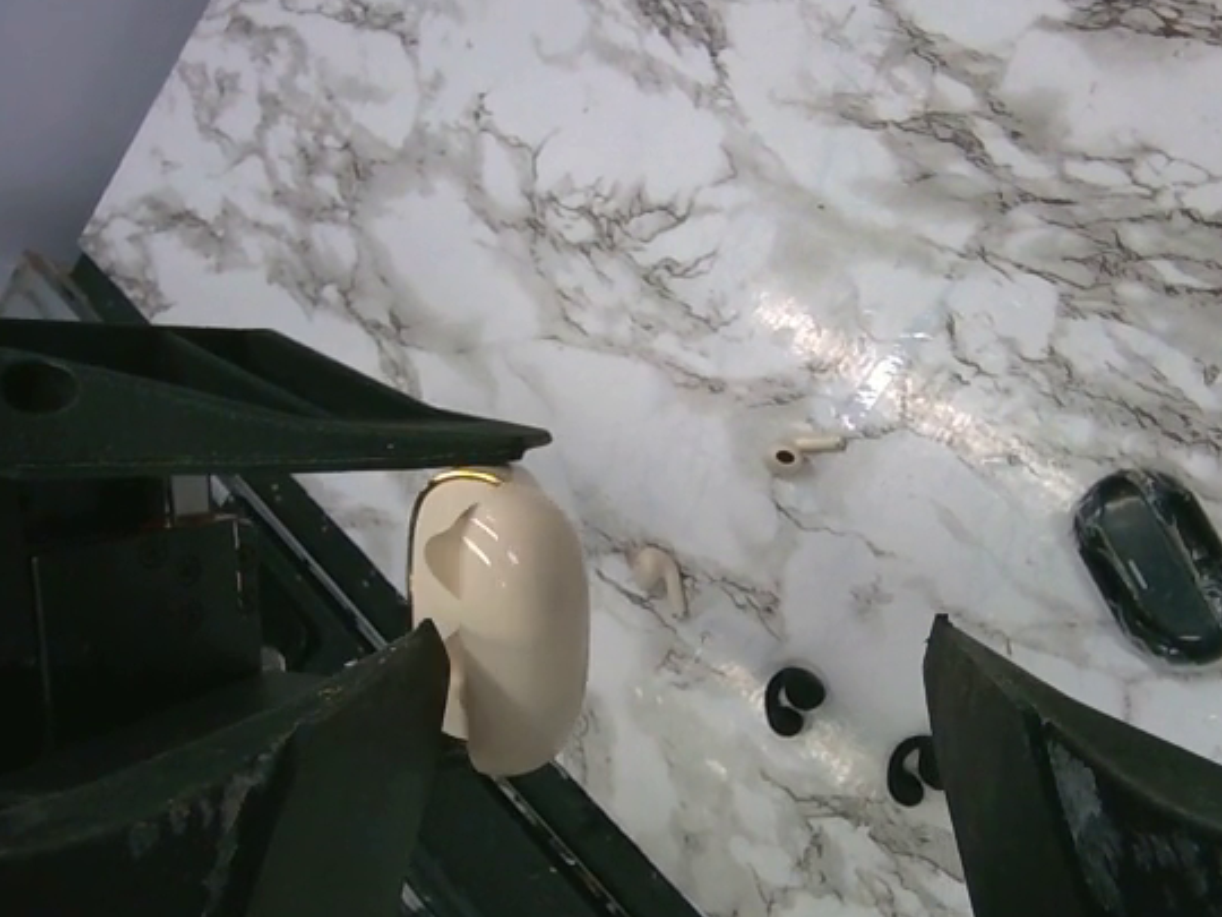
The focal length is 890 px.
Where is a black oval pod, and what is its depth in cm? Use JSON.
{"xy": [1173, 585], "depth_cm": 27.6}
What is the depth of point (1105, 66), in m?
0.328
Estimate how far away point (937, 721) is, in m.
0.139
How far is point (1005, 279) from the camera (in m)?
0.334
